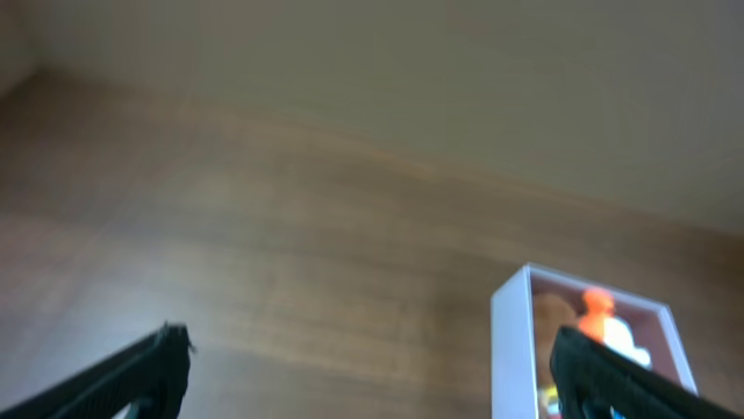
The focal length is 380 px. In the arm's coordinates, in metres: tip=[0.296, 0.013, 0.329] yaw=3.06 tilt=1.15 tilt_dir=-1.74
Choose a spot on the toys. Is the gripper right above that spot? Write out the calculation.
Toys: at (599, 326)
Where the gripper would land: below the picture
Gap right in the picture ≈ 0.317 m
Gap up in the picture ≈ 0.136 m
Picture right, in the arm's axes = (cos(yaw), sin(yaw)) = (cos(3.06), sin(3.06)) = (-0.997, 0.082)
Picture up, in the arm's axes = (-sin(yaw), cos(yaw)) = (-0.082, -0.997)
Move = gap right × picture right + gap up × picture up = 0.317 × (-0.997, 0.082) + 0.136 × (-0.082, -0.997) = (-0.327, -0.110) m
Goal = tip + move = (0.296, 0.013) + (-0.327, -0.110) = (-0.031, -0.097) m
Length of the move = √((-0.327)² + (-0.110)²) = 0.345 m
Lined up (within 0.02 m)? 0.345 ≥ 0.02, so no
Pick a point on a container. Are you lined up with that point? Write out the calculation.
Container: at (510, 348)
Where the gripper would land: below the picture
Gap right in the picture ≈ 0.221 m
Gap up in the picture ≈ 0.116 m
Picture right, in the arm's axes = (cos(yaw), sin(yaw)) = (cos(3.06), sin(3.06)) = (-0.997, 0.082)
Picture up, in the arm's axes = (-sin(yaw), cos(yaw)) = (-0.082, -0.997)
Move = gap right × picture right + gap up × picture up = 0.221 × (-0.997, 0.082) + 0.116 × (-0.082, -0.997) = (-0.230, -0.098) m
Goal = tip + move = (0.296, 0.013) + (-0.230, -0.098) = (0.066, -0.085) m
Length of the move = √((-0.230)² + (-0.098)²) = 0.250 m
Lined up (within 0.02 m)? 0.250 ≥ 0.02, so no
